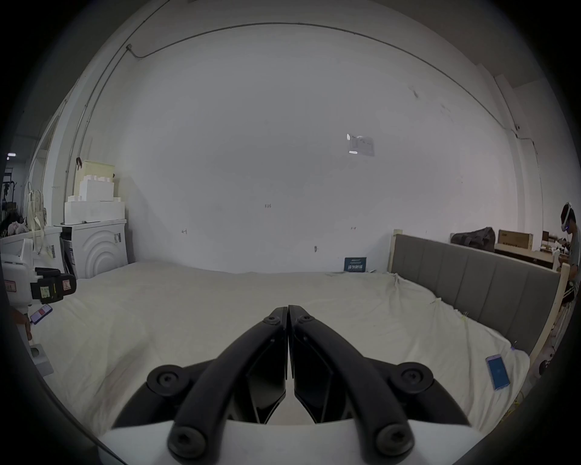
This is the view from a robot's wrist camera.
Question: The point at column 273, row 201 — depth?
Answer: I'd say 115.5 centimetres.

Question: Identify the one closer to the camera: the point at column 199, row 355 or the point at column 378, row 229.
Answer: The point at column 199, row 355 is closer to the camera.

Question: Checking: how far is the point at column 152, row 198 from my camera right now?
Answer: About 111.4 centimetres from the camera.

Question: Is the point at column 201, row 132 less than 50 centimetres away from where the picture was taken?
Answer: No

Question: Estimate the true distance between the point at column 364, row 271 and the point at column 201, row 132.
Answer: 167.0 centimetres

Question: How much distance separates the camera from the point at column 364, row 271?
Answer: 122.5 centimetres, roughly.

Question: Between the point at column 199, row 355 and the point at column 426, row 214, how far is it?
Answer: Looks like 176.0 centimetres.

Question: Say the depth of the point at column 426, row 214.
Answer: Approximately 120.5 centimetres.

